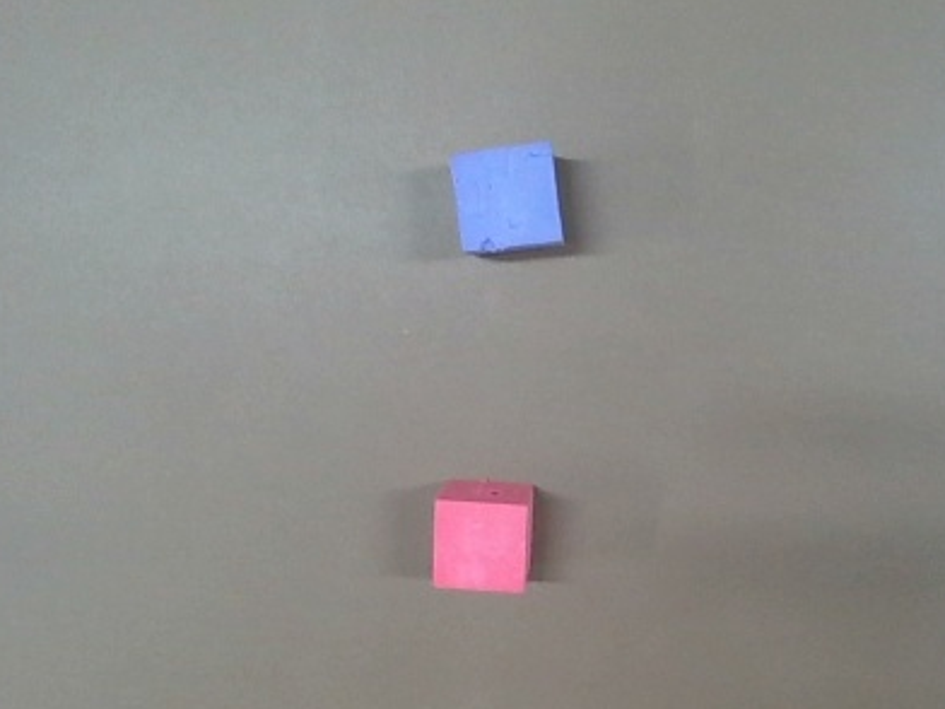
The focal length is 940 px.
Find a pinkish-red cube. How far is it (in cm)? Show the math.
Position in the image: (480, 514)
Endpoints: (435, 533), (532, 538)
Apparent size = sqrt((532 - 435)**2 + (538 - 533)**2) = 97 px
Physical size ~ 6.2 cm
Distance = focal length * physical size / apparent size = 940 * 6.2 / 97 = 60.1 cm
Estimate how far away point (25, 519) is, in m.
0.671
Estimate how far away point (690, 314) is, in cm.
63.0
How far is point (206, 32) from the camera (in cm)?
60.9
